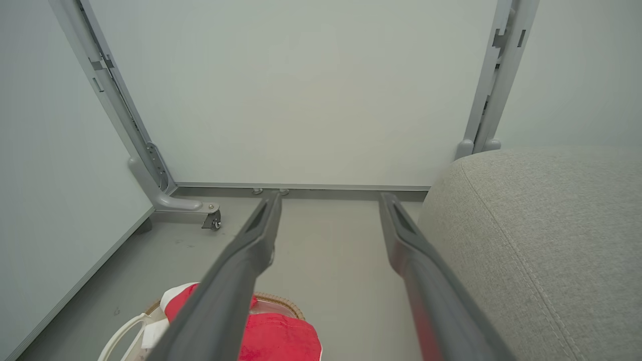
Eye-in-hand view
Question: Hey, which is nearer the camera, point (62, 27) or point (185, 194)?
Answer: point (62, 27)

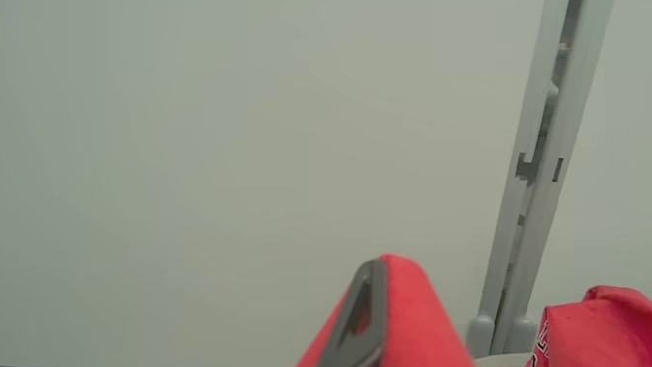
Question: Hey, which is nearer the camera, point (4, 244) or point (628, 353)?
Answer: point (628, 353)

